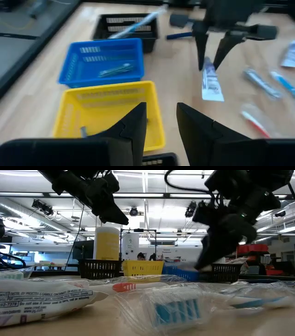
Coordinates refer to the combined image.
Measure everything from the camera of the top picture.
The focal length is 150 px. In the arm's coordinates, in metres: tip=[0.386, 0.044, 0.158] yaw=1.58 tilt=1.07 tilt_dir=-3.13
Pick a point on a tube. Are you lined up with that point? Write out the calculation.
Tube: pixel (212, 85)
Going straight down, the gripper lands at: (157, 155)
Gap right in the image: about 0.105 m
Gap up in the image: about 0.119 m
Image right, in the arm's axes = (cos(yaw), sin(yaw)) = (cos(1.58), sin(1.58)) = (-0.009, 1.000)
Image up, in the arm's axes = (-sin(yaw), cos(yaw)) = (-1.000, -0.009)
Move = gap right * image right + gap up * image up = 0.105 * (-0.009, 1.000) + 0.119 * (-1.000, -0.009) = (-0.120, 0.104) m
Target = tip + move = (0.386, 0.044) + (-0.120, 0.104) = (0.266, 0.148) m
Length of the move = sqrt((-0.120)^2 + 0.104^2) = 0.159 m
Lined up (within 0.02 m)? 0.159 >= 0.02, so no
